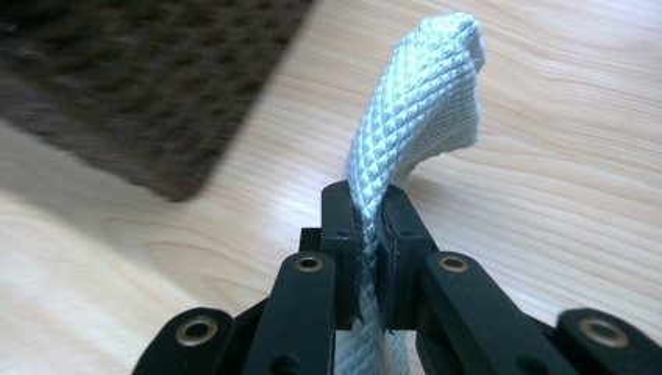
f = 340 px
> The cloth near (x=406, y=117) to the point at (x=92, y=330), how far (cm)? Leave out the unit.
16.9
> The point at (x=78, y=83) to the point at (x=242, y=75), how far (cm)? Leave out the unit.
8.5
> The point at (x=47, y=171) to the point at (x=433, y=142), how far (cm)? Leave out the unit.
20.8
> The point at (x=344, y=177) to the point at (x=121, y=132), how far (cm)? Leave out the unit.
10.1
